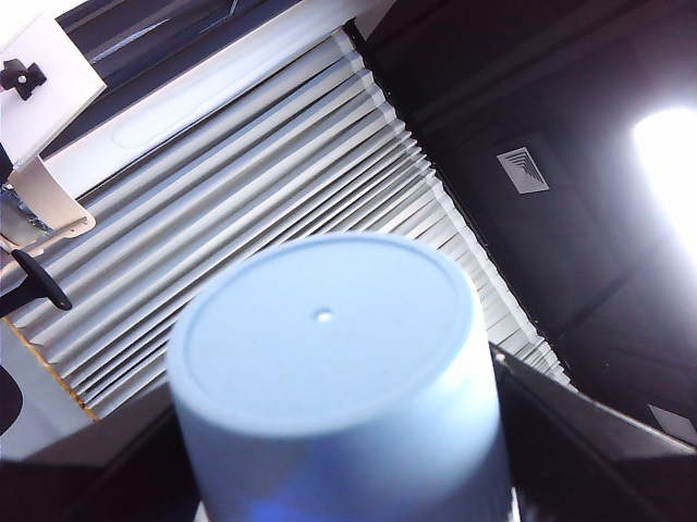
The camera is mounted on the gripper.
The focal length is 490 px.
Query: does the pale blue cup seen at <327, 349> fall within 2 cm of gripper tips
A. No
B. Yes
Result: A
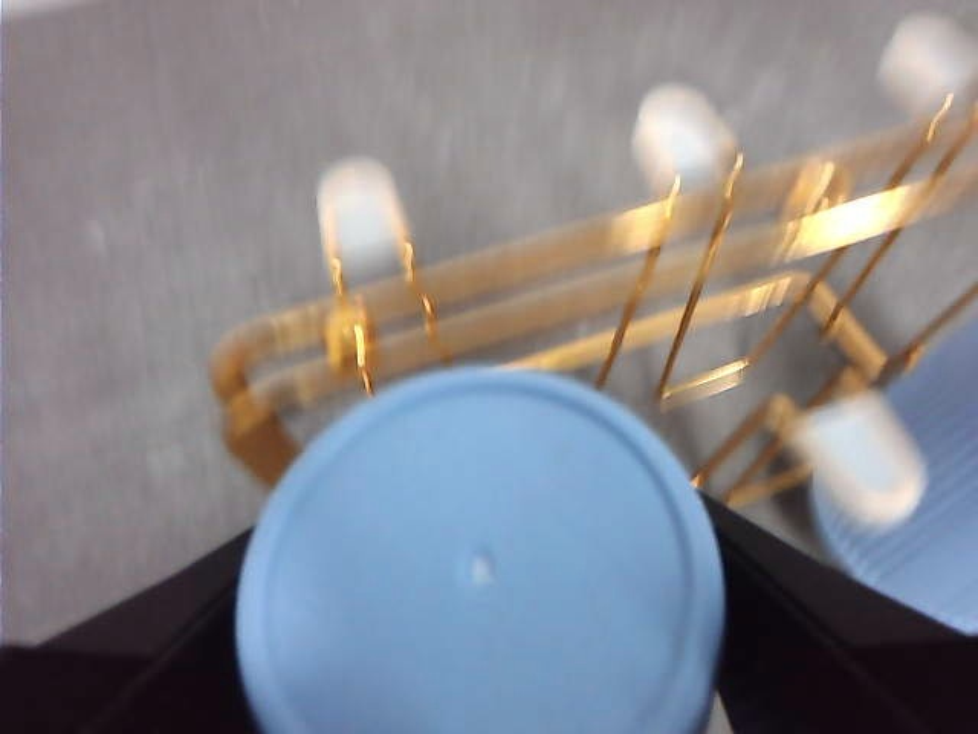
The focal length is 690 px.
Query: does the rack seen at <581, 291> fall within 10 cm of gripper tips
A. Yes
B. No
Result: B
